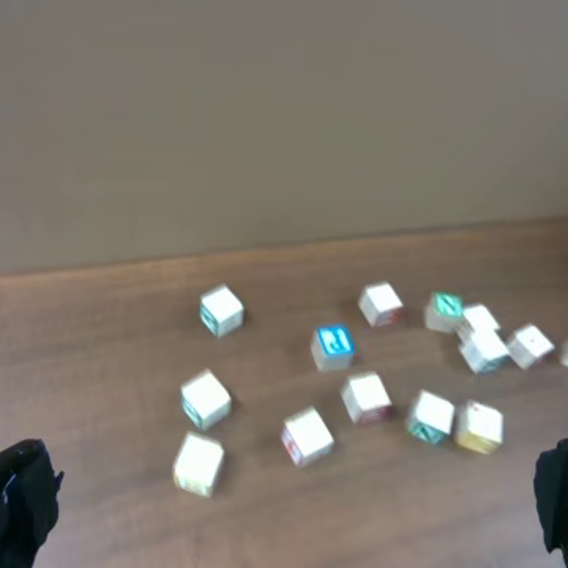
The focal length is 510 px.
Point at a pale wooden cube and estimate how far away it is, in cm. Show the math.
Location: (199, 458)
Edge pixels: (189, 490), (207, 437)
Size in pixels = √((207 − 189)² + (490 − 437)²) = 56 px
Physical size ≈ 4.1 cm
Depth = focal length × physical size ÷ size in pixels = 510 × 4.1 ÷ 56 = 37.3 cm
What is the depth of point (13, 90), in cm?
37.5
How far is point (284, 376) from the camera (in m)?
0.485
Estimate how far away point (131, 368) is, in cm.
46.3
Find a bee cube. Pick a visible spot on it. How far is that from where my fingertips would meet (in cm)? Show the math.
Where the fingertips would meet: at (299, 467), depth ≈ 9.5 cm
Bee cube: at (431, 412), depth ≈ 45.4 cm
Forward = object depth − fingertip depth = 45.4 − 9.5 = 35.9 cm
Right of the fingertips ≈ 11.3 cm
Down from the fingertips ≈ 7.9 cm
Straight-line distance = √(forward² + right² + down²) = √(35.9² + 11.3² + 7.9²) = 38.5 cm
